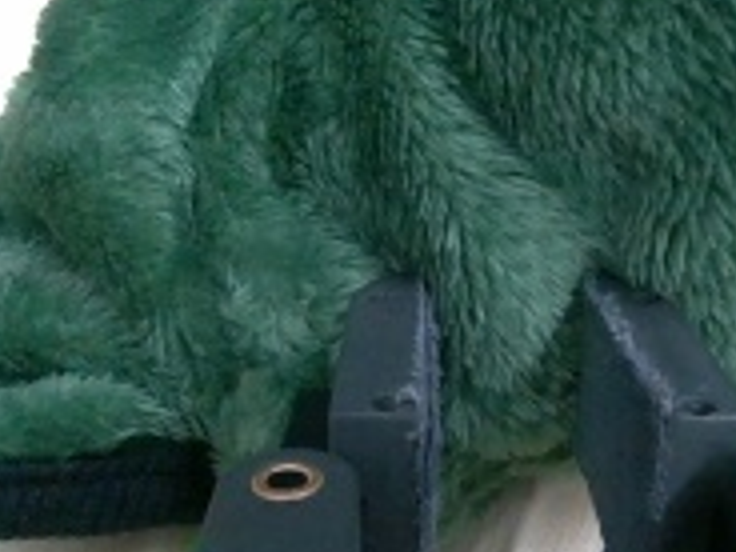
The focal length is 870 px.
**Question:** the depth at the surface at (50, 306)? Use inches. No need to be exact.
**Answer:** 4

**Question:** is the camera less than 1 inch away from the surface at (674, 338)
Return a boolean.
**Answer:** False

**Question:** i need the depth for the surface at (358, 214)
Use inches. No need to be exact.
**Answer:** 4

**Question:** From the camera, how far is the surface at (634, 62)? Use inches. No need to be exact.
**Answer:** 3

**Question:** Report the depth value at the surface at (510, 94). Use inches. No need to be exact.
**Answer:** 4

